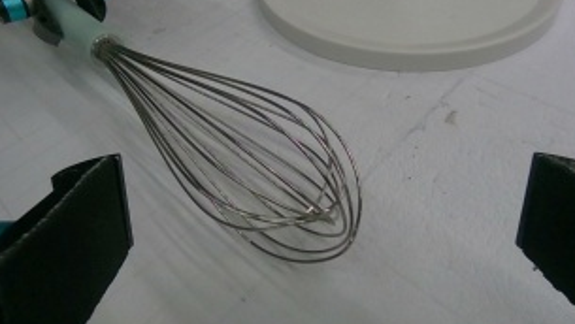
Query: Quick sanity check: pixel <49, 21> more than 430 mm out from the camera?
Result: no
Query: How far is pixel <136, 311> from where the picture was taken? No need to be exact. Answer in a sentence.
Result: The estimated depth of pixel <136, 311> from the camera is 154 mm.
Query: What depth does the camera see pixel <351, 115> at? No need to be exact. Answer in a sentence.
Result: Pixel <351, 115> is at a depth of 213 mm.
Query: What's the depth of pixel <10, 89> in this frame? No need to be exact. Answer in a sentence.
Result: The camera depth at pixel <10, 89> is 251 mm.
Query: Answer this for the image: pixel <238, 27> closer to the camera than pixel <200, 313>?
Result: no
